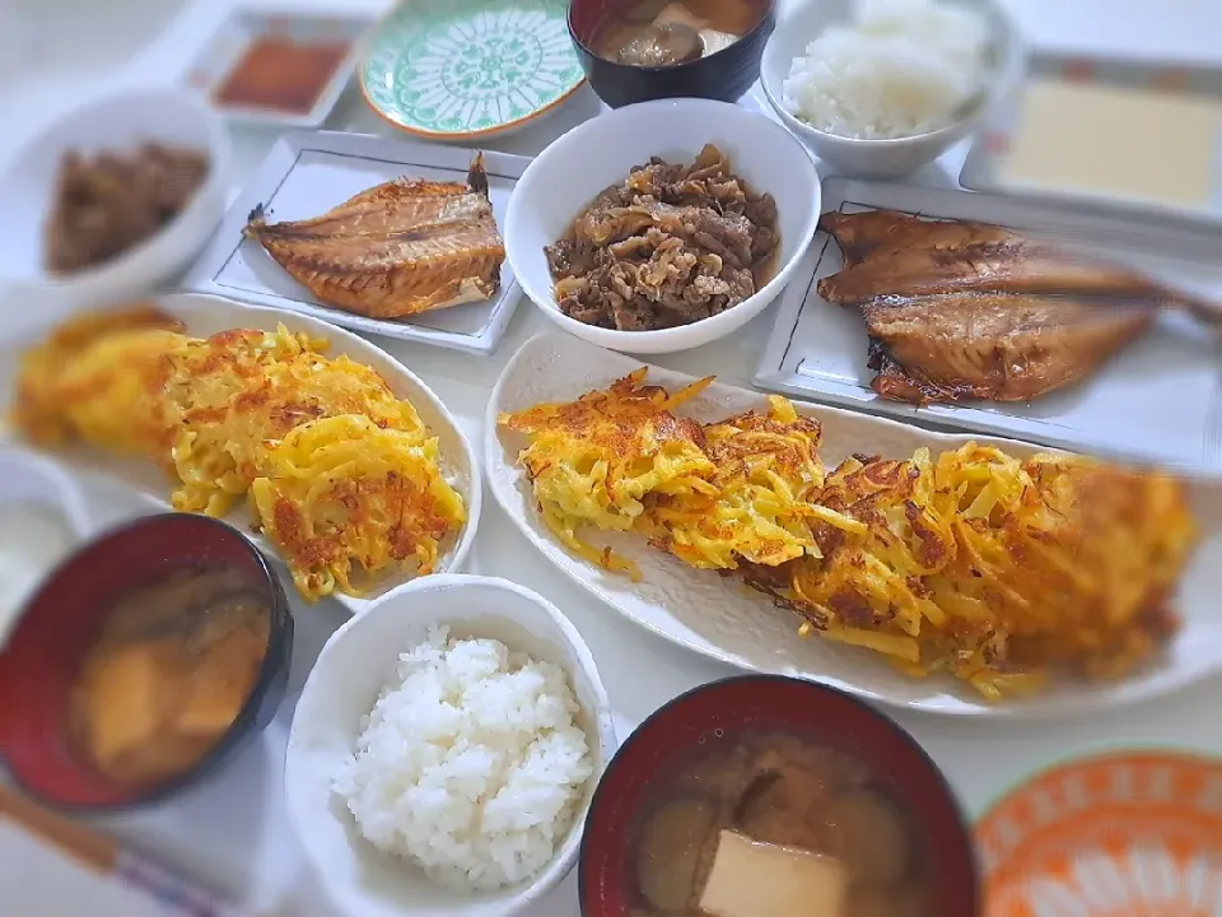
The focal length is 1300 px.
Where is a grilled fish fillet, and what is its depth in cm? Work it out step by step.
Pixel: (982, 307)
Opposite edges: (819, 284), (1190, 307)
Apparent size = √((1190 − 819)² + (307 − 284)²) = 372 px
Real size ≈ 16.4 cm
Distance = focal length × real size / apparent size = 1300 × 16.4 / 372 = 57.3 cm
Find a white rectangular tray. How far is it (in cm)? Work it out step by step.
Pixel: (330, 185)
Opposite edges: (225, 215), (508, 261)
Apparent size = √((508 − 225)² + (261 − 215)²) = 287 px
Real size ≈ 15.3 cm
Distance = focal length × real size / apparent size = 1300 × 15.3 / 287 = 69.3 cm
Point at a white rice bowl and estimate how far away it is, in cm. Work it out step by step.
Pixel: (469, 762)
Opposite edges: (441, 884), (497, 642)
Apparent size = √((497 − 441)² + (884 − 642)²) = 248 px
Real size ≈ 9.5 cm
Distance = focal length × real size / apparent size = 1300 × 9.5 / 248 = 49.8 cm
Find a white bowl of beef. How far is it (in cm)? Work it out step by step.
Pixel: (662, 224)
Opposite edges: (512, 263), (817, 181)
Apparent size = √((817 − 512)² + (263 − 181)²) = 316 px
Real size ≈ 15.3 cm
Distance = focal length × real size / apparent size = 1300 × 15.3 / 316 = 62.9 cm
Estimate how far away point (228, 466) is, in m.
0.602
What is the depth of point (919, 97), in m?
0.603
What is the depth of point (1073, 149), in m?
0.433
